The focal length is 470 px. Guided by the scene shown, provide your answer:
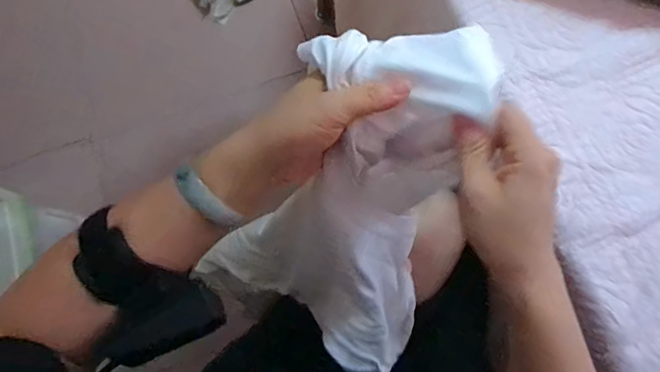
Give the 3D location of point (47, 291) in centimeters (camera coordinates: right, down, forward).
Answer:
(-17.7, 6.6, 31.7)

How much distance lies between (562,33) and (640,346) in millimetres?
286

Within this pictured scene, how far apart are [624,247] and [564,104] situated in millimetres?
136

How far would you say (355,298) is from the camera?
1.358 ft

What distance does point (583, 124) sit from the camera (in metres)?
0.414

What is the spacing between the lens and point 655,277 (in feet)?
1.251

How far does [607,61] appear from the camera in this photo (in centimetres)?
42.5

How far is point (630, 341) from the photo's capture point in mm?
370

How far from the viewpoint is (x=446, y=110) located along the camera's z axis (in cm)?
28.5

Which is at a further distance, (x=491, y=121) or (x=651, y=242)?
(x=651, y=242)

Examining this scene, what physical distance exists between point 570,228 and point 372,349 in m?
0.203

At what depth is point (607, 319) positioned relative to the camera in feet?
1.236

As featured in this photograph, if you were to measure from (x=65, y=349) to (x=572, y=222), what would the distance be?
39.1 centimetres

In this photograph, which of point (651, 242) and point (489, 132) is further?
point (651, 242)

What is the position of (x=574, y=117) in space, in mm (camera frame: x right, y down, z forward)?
(225, -63, 415)

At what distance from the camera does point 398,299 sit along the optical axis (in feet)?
1.373

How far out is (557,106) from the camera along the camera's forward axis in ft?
1.371

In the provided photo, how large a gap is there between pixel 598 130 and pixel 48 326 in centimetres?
45.3

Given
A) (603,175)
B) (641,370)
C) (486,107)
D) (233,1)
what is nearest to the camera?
(486,107)

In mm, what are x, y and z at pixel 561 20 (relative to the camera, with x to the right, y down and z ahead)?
(225, -160, 437)

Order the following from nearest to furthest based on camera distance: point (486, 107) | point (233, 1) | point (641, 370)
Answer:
point (486, 107), point (641, 370), point (233, 1)

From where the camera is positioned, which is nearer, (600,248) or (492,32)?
(600,248)

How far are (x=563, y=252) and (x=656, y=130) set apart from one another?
147mm
